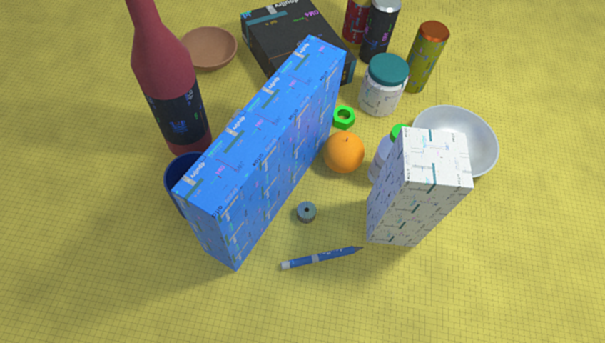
Q: Hey, which is nearer the camera, the gear at 306,212 or the surface at 140,110?
A: The gear at 306,212.
Q: Estimate the camera's range to the nut at 344,113. [inches]
A: 26.9 inches.
Q: Distance of the can at 379,28 from the lens? [inches]
A: 26.6 inches.
Q: I'd like to know the distance between the gear at 306,212 and the surface at 189,300. [inches]
A: 8.2 inches.
Q: Say the depth of the marker at 319,257. [inches]
A: 21.4 inches.
Q: What depth does the camera see the surface at 189,128 at? [inches]
A: 22.1 inches.
Q: How far from the camera would you say the surface at 326,121 is? [inches]
A: 22.9 inches.
Q: How far off is the surface at 412,58 from whoever took this picture? [inches]
A: 26.1 inches.
